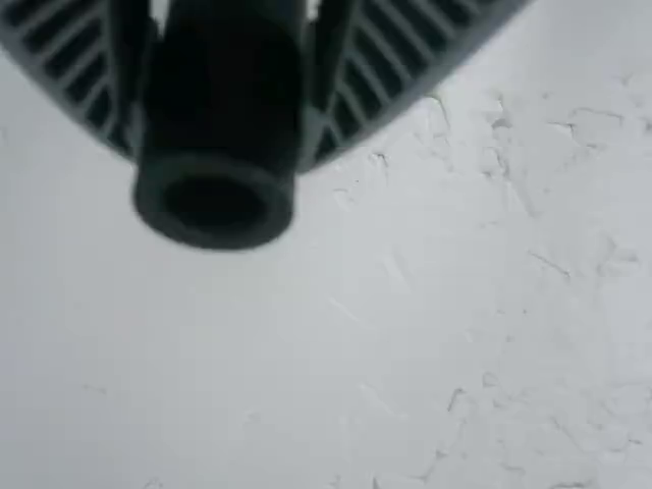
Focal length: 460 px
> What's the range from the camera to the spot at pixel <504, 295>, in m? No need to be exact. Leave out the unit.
0.25
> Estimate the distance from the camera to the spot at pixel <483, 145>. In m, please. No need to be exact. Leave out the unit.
0.24
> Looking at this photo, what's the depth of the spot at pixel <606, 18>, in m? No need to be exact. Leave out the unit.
0.24
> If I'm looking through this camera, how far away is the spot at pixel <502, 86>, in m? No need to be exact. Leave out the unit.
0.24
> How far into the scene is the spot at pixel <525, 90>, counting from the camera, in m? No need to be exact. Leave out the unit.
0.24
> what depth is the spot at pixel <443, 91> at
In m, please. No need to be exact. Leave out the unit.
0.24
